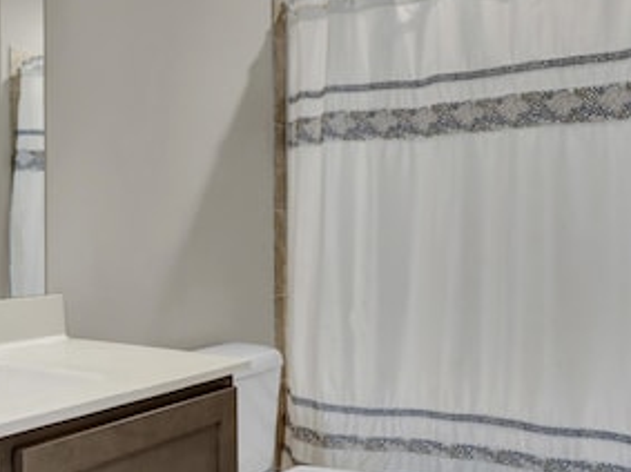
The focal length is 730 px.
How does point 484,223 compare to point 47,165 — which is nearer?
point 47,165

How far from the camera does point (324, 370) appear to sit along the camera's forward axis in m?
2.53

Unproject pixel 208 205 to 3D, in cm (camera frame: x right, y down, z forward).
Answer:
(-35, -9, 230)

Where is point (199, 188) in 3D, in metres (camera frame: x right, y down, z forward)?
(-0.37, -0.15, 2.26)

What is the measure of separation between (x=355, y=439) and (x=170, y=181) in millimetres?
1066

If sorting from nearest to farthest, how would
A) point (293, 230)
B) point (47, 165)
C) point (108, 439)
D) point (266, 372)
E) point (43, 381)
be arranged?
1. point (108, 439)
2. point (43, 381)
3. point (47, 165)
4. point (266, 372)
5. point (293, 230)

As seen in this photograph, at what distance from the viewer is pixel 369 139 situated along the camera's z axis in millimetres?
2484

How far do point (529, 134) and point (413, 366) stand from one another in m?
0.80

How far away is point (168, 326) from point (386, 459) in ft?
2.85

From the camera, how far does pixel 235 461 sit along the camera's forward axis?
141 cm

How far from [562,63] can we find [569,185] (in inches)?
13.9

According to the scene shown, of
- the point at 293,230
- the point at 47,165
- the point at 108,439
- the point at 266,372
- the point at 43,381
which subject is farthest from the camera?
the point at 293,230

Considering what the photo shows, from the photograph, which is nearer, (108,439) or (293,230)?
(108,439)

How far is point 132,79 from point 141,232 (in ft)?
1.40

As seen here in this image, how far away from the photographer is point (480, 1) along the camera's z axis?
2321mm

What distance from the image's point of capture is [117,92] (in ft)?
6.33

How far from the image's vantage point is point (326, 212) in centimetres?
255

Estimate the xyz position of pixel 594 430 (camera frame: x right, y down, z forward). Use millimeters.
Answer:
(772, 552, 2182)

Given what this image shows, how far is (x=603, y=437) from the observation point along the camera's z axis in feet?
7.12

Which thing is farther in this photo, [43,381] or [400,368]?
[400,368]

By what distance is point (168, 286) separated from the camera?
2116 mm

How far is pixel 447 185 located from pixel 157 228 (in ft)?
3.02

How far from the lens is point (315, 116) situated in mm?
2580
